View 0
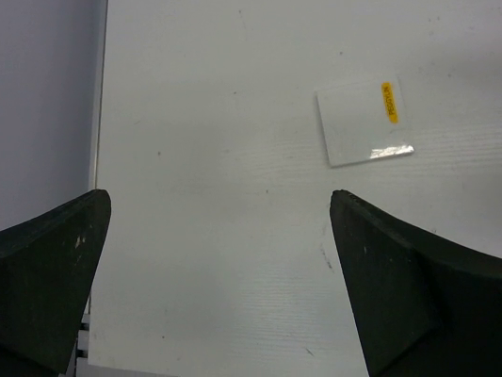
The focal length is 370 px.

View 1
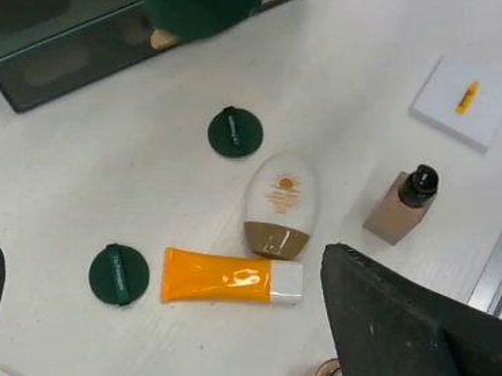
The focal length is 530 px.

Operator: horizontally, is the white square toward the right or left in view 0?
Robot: right
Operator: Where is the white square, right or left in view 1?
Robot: right
